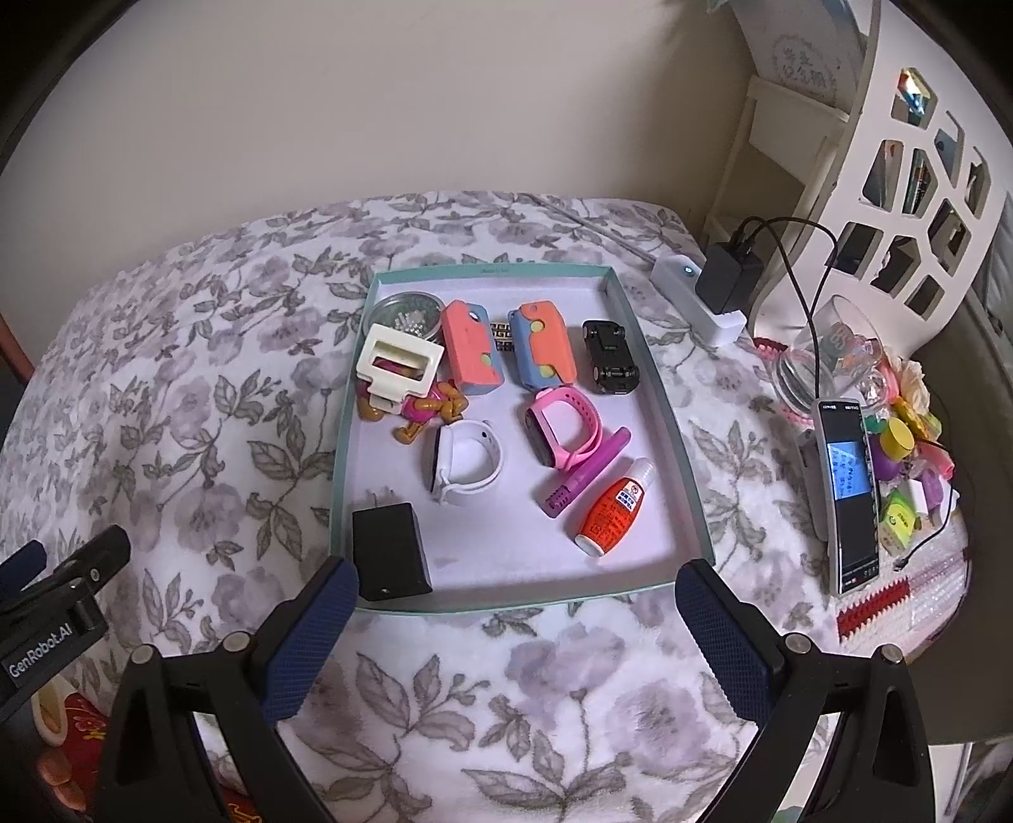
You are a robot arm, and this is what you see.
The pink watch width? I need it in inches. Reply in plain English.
2.1 inches, roughly.

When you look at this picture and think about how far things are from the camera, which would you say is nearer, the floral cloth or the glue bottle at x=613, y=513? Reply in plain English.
Should be the glue bottle.

